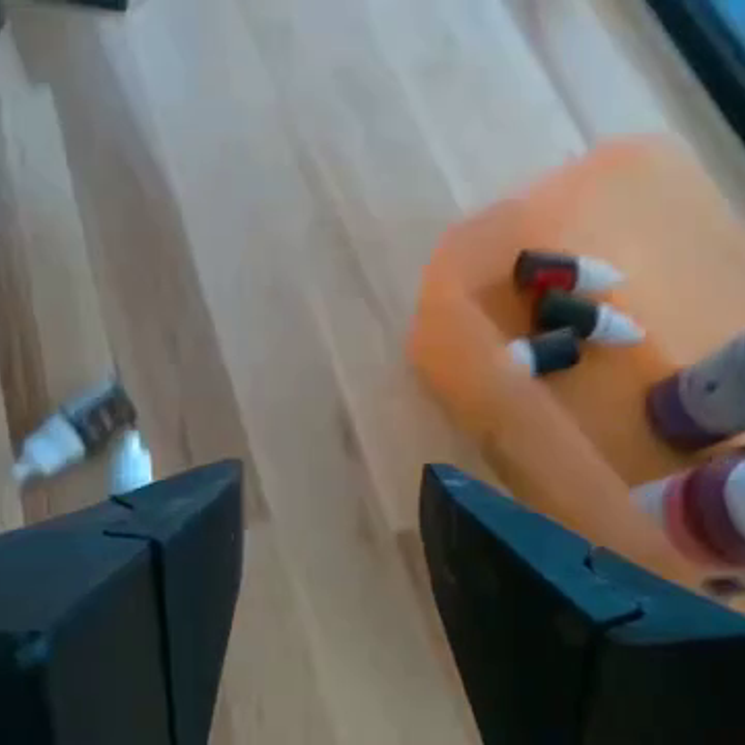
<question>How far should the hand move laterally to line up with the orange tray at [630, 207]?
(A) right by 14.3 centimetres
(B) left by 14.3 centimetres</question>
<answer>A</answer>
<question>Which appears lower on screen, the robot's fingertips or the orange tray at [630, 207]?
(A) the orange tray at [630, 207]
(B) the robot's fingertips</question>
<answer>B</answer>
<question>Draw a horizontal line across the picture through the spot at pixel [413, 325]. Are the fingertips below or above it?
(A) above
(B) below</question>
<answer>B</answer>
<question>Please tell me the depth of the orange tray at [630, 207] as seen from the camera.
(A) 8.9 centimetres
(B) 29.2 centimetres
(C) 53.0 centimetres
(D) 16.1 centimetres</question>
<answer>B</answer>
